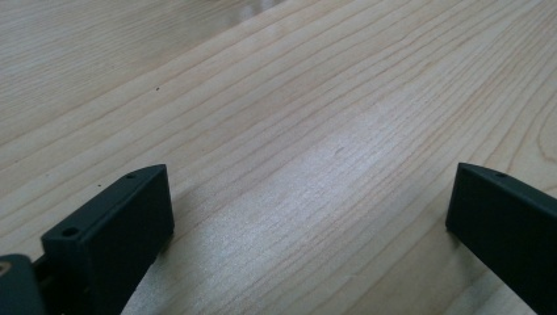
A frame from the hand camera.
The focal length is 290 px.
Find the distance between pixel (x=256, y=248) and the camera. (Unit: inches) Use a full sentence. The image puts pixel (x=256, y=248) at a depth of 3.7 in.
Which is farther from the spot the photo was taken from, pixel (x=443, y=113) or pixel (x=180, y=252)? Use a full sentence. When pixel (x=443, y=113) and pixel (x=180, y=252) are compared by camera distance, the farther is pixel (x=443, y=113).
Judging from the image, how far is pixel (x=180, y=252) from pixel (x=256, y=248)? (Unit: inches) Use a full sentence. As the crow flies, pixel (x=180, y=252) to pixel (x=256, y=248) is 1.0 in.
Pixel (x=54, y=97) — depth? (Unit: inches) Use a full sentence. The camera is separated from pixel (x=54, y=97) by 4.8 in.
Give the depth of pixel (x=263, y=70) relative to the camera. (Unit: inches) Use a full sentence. Looking through the camera, pixel (x=263, y=70) is about 5.0 in away.
